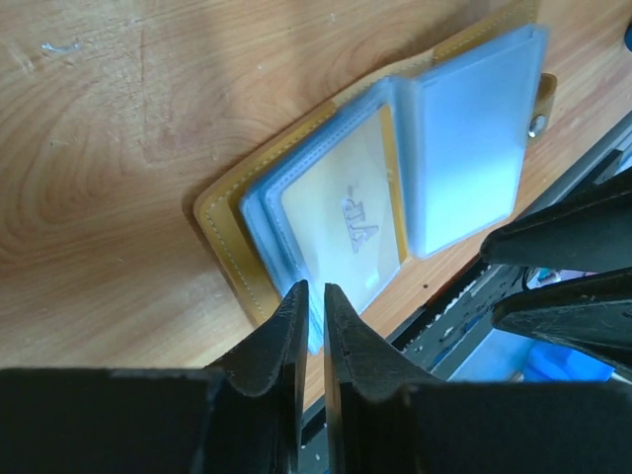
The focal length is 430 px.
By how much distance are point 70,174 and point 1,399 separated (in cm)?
7.5

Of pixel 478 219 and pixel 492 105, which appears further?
pixel 478 219

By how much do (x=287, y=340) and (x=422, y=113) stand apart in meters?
0.100

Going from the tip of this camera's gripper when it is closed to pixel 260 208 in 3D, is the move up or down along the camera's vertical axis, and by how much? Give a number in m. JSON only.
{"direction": "up", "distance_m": 0.027}

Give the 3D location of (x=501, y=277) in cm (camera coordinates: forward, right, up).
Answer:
(37.9, 16.5, -3.7)

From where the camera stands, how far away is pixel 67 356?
115mm

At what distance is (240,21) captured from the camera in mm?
107

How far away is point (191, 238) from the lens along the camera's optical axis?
126 mm

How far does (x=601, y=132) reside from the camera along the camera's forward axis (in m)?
0.405

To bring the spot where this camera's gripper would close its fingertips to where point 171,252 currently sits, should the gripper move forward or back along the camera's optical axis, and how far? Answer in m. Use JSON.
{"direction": "back", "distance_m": 0.026}

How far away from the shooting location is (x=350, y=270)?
0.570ft

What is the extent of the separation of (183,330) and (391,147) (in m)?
0.097

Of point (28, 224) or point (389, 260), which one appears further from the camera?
point (389, 260)

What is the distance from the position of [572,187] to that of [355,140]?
37.0cm

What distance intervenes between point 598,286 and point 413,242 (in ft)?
0.297

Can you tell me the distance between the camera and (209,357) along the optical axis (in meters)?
0.155

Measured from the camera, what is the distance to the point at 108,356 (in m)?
0.124

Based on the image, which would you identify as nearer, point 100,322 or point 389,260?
point 100,322

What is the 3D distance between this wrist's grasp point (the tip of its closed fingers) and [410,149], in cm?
6.4

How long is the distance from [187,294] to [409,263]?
13.7 cm

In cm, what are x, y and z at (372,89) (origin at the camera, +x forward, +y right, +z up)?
(14.5, 1.9, 5.0)

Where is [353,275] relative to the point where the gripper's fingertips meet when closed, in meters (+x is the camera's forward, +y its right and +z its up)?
(0.028, 0.015, 0.003)

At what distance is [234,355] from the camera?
0.279 ft

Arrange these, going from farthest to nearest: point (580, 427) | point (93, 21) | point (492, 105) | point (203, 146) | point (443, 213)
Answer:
point (443, 213) → point (492, 105) → point (203, 146) → point (93, 21) → point (580, 427)

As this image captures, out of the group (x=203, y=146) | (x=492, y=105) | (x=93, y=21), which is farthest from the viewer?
(x=492, y=105)

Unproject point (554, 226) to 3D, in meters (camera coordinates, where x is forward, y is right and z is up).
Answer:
(0.139, 0.078, 0.003)

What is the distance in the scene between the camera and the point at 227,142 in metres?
0.120
